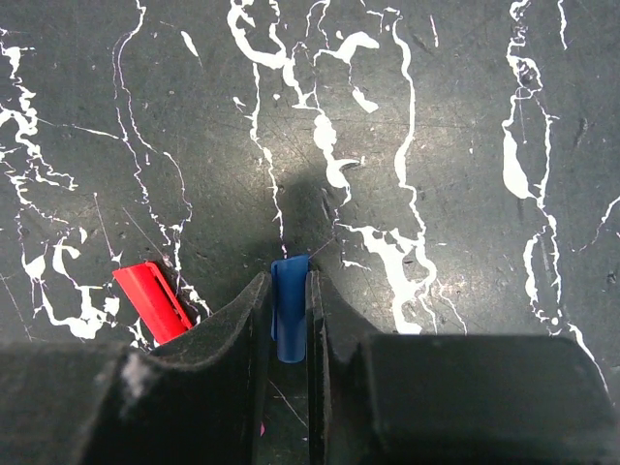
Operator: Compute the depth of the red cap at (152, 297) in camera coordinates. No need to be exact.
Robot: 14cm or so.
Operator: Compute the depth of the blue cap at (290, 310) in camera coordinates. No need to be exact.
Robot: 15cm or so.
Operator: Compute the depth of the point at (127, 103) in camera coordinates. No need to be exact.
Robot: 14cm or so.
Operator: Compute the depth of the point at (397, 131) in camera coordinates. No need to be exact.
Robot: 15cm or so.
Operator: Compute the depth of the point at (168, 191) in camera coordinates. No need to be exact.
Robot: 15cm or so.
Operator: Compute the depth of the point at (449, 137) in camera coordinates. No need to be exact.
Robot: 15cm or so.
